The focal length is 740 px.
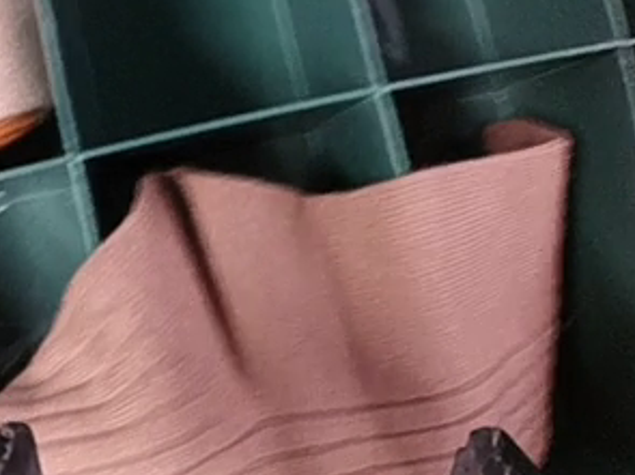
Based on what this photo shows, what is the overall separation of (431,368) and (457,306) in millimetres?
13

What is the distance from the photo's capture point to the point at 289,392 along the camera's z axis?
0.142 m

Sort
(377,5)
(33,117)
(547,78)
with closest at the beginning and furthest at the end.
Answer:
(33,117), (547,78), (377,5)

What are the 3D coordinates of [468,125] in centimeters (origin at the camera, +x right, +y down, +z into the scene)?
(4.5, -3.3, 21.4)

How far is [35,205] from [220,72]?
0.207ft

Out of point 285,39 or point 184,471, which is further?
point 285,39

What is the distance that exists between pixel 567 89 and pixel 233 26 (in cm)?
9.2

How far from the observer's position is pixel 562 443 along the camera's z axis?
0.668 ft

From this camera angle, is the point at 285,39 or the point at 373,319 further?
the point at 285,39

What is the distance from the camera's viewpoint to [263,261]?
0.144 m

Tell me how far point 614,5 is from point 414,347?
0.291ft

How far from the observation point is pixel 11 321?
0.190m

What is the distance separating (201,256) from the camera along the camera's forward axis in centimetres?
14.1

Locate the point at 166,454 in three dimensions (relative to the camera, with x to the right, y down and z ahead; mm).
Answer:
(-27, 40, 130)

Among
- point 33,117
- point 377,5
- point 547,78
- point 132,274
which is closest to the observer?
point 132,274

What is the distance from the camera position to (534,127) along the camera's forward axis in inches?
7.37

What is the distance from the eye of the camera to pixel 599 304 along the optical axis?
0.605 ft

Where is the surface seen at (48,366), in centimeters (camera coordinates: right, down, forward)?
(-5.0, 2.5, 13.1)

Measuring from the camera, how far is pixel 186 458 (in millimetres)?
132

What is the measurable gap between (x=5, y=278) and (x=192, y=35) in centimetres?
8.6

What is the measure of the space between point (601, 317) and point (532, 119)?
0.185ft

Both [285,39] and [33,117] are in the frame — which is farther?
[285,39]

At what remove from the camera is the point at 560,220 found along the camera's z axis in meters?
0.166
